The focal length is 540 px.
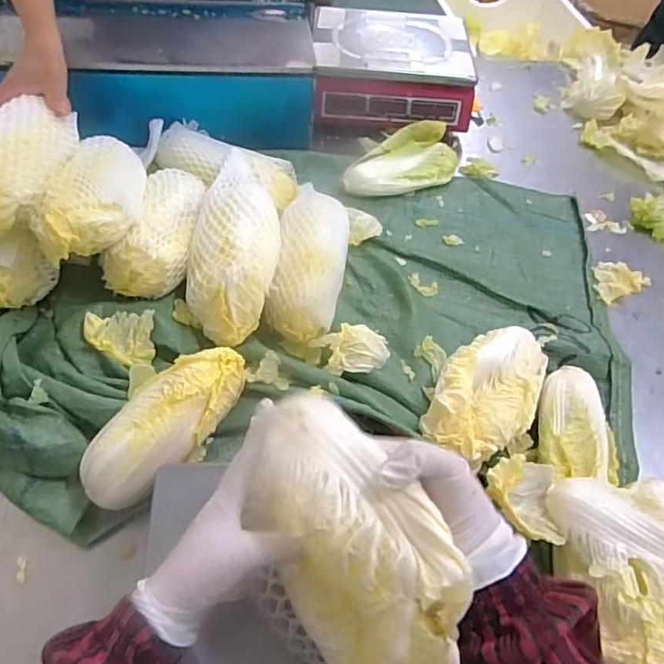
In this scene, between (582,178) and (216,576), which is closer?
(216,576)

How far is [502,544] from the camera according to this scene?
1.118 ft

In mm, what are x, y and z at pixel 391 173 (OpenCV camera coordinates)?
(99, -263, 892)

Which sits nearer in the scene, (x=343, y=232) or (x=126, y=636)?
(x=126, y=636)

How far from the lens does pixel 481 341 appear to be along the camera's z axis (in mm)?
646

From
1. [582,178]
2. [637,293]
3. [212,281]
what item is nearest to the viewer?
[212,281]

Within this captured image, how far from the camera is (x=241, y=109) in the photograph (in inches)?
33.47

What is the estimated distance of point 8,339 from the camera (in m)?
0.592

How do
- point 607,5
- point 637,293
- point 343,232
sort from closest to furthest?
1. point 343,232
2. point 637,293
3. point 607,5

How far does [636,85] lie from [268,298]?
3.033 ft

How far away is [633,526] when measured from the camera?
52.2 cm

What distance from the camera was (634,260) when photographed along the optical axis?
87.8 centimetres

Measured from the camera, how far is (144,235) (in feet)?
2.148

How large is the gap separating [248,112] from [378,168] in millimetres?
227

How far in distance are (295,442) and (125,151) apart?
52.8 centimetres

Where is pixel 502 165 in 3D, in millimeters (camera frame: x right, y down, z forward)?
(311, -303, 984)

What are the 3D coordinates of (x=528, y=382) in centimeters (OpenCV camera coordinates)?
(22.3, 5.7, 61.6)

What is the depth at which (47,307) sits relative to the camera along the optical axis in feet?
2.263

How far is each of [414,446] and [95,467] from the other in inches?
13.64

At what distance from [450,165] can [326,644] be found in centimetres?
77.8

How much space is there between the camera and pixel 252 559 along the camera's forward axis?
0.354 meters

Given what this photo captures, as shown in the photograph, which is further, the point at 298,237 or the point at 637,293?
the point at 637,293

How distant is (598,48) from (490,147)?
469 millimetres
